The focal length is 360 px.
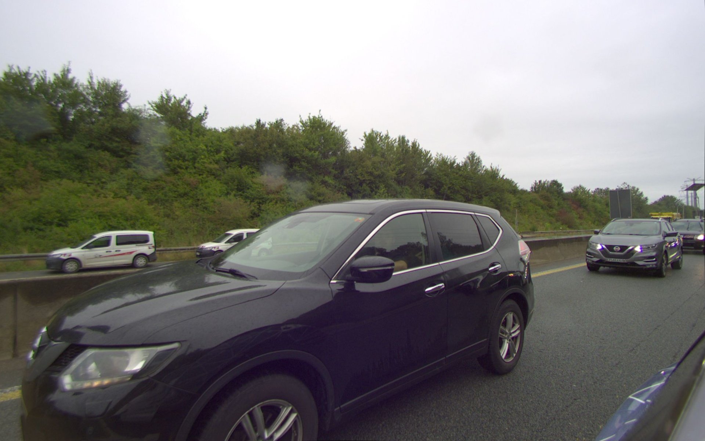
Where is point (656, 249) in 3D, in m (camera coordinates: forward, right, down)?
(9.53, 8.08, 0.83)

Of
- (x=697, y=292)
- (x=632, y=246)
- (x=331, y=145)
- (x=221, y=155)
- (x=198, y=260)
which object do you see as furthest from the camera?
(x=331, y=145)

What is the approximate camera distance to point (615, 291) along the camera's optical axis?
7.54 m

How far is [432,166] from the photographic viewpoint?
56096 mm

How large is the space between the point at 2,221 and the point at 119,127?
12326 millimetres

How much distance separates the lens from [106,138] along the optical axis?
29938 millimetres

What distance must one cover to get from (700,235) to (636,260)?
34.6ft

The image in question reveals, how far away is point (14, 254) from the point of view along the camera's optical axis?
17.3 meters

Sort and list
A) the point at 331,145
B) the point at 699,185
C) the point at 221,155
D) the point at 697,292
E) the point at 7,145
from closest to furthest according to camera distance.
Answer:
1. the point at 697,292
2. the point at 7,145
3. the point at 221,155
4. the point at 331,145
5. the point at 699,185

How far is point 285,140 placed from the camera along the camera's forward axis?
36.8 meters

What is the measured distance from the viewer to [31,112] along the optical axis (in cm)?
2691

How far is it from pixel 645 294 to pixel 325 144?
36361 mm

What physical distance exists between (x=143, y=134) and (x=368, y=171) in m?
23.8

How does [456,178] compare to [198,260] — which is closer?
[198,260]

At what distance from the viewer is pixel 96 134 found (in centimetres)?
2945

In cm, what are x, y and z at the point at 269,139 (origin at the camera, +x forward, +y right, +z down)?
(3619, -779, -733)

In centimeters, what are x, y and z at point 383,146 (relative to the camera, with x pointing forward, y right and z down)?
(5027, 498, -922)

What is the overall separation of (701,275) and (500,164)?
194 ft

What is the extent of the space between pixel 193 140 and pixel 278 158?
784cm

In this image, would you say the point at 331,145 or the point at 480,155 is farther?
the point at 480,155

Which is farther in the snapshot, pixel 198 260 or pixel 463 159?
pixel 463 159

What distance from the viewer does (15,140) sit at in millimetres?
26809

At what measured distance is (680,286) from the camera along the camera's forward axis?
8149mm
